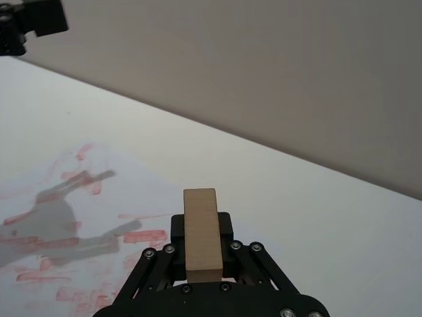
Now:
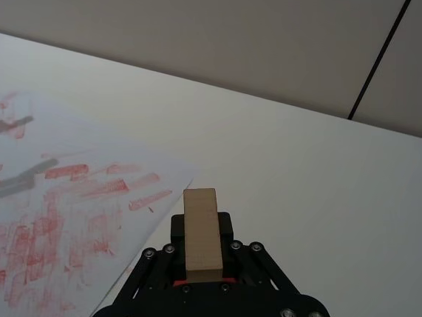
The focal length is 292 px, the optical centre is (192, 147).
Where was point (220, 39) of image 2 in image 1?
[302, 110]
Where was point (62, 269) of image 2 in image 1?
out of view
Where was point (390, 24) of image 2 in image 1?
out of view
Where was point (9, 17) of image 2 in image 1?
[89, 69]
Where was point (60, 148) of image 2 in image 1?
[138, 209]
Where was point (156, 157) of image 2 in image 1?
[235, 229]
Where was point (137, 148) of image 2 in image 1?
hidden
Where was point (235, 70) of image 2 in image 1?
[313, 141]
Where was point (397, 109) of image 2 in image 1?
out of view
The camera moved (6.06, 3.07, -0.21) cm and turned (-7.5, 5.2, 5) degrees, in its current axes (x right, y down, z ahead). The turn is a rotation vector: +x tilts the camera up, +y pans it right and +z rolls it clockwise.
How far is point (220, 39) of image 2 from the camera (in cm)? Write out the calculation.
Match in image 1: (302, 110)
Lens distortion: small
Corrected for the turn = (302, 110) rotated by (7.5, -5.2, -5) degrees = (270, 64)
Shift in x = 270 - 220 = 50 px
Pixels from centre = 270 - 192 = 78 px
Depth = (focal length · move right - pixels from centre · move ahead) / shift = (292 · 6.06 - 78 · (-0.21)) / 50 = (1769.52 - (-16.38)) / 50 = 1785.9 / 50 = 35.7 cm
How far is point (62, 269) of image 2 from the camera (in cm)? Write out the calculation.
Match in image 1: out of view, so can't triangulate
Depth ≈ 22.6 cm
